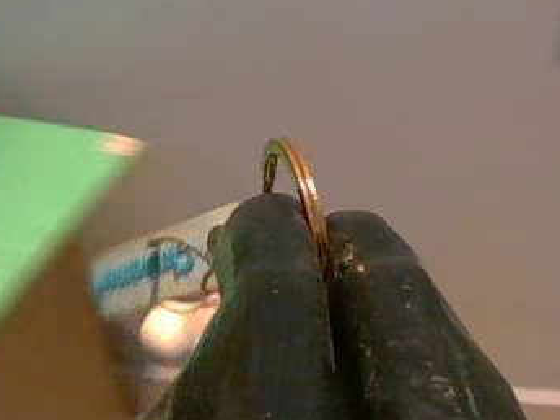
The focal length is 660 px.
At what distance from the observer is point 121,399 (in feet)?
2.780

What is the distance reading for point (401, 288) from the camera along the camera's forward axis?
7.1 centimetres

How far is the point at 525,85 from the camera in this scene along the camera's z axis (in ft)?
1.867

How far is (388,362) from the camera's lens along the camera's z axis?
2.47 inches

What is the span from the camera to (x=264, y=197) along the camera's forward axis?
0.310 feet

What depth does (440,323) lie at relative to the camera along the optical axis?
0.219ft

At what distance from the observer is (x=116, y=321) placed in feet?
2.570

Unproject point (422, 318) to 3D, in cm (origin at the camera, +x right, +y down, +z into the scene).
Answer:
(1.4, 1.1, 6.7)

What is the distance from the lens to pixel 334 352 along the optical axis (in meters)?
0.071

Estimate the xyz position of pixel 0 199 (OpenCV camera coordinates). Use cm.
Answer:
(-19.7, -0.8, 45.4)

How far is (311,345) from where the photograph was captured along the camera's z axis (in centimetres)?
6.3
